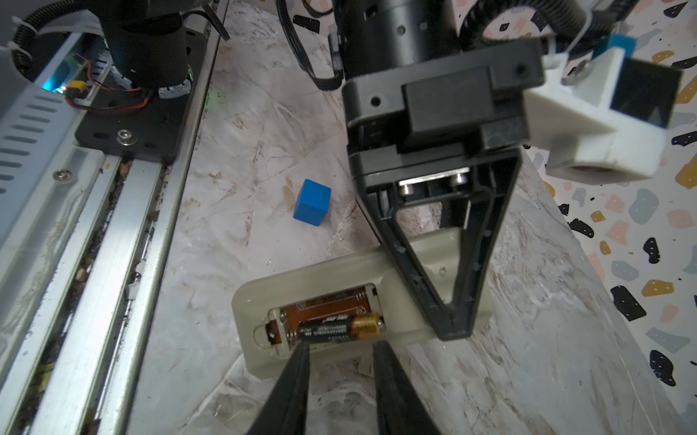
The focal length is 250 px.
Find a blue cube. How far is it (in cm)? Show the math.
Location: (312, 201)
Opposite edges: (306, 223), (320, 184)
Size in the image = sqrt((320 - 306)**2 + (223 - 184)**2) = 41 px
Real size ~ 4.1 cm
Depth = focal length * real size / size in the image = 250 * 4.1 / 41 = 25.0 cm
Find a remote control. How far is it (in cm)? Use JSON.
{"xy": [339, 272], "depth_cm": 12.3}
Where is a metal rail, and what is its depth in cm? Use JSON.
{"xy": [112, 225], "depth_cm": 19.3}
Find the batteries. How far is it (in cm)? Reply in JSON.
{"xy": [339, 328], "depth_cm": 11.8}
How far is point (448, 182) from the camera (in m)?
0.103
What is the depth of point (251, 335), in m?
0.125
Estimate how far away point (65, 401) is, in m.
0.143
